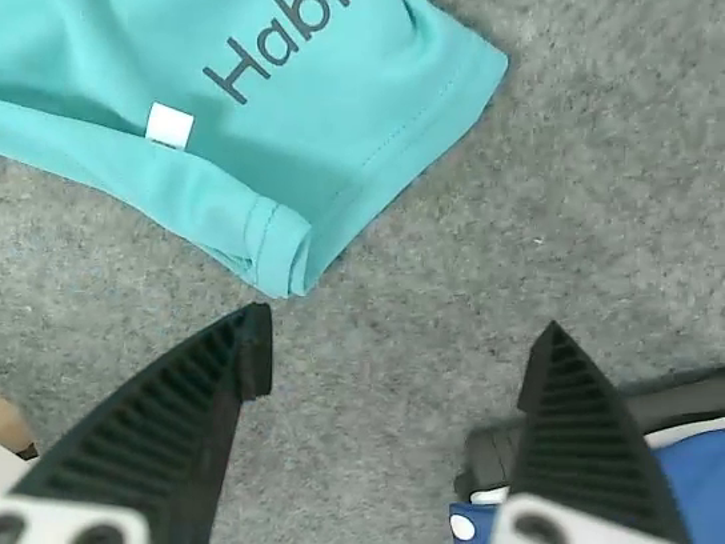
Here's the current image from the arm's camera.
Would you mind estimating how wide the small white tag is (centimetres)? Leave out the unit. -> 1.4
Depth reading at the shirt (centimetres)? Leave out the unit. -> 19.7
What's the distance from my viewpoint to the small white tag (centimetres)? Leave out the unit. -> 19.9
